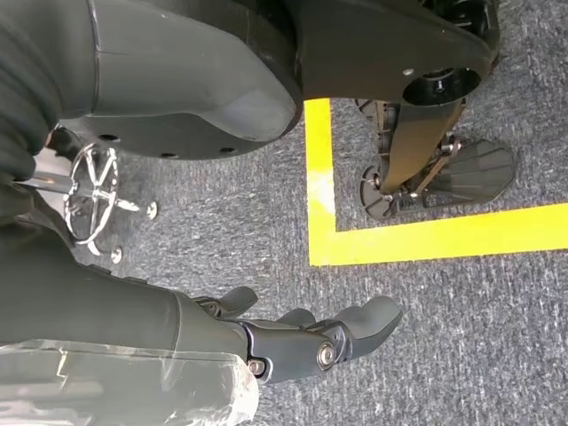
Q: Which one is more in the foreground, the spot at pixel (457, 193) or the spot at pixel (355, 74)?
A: the spot at pixel (355, 74)
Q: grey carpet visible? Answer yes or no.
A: yes
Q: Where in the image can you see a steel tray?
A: I can't answer that: there isn't a steel tray in the photo.
